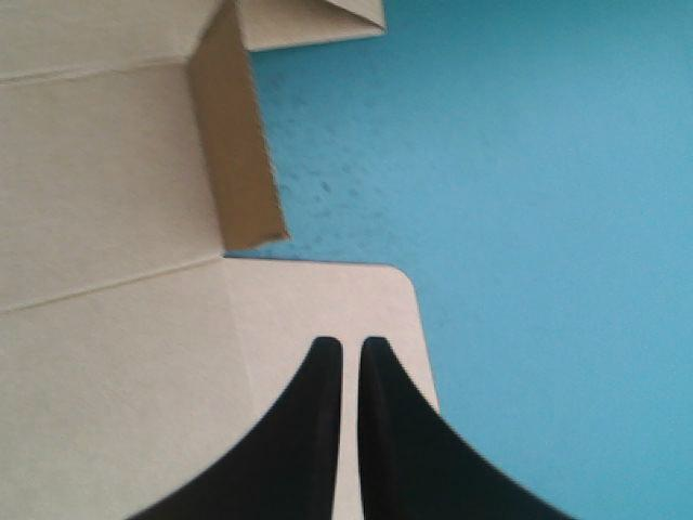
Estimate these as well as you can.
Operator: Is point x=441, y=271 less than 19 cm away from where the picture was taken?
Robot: no
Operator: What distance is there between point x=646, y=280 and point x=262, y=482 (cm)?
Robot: Estimated: 35.9 cm.
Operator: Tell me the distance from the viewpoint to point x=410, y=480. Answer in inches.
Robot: Somewhere near 2.7 in.
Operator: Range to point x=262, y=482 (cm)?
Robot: About 6.6 cm from the camera.
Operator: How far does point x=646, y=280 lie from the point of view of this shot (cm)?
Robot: Point x=646, y=280 sits about 35.7 cm away.
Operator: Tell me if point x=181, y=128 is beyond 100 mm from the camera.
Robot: yes
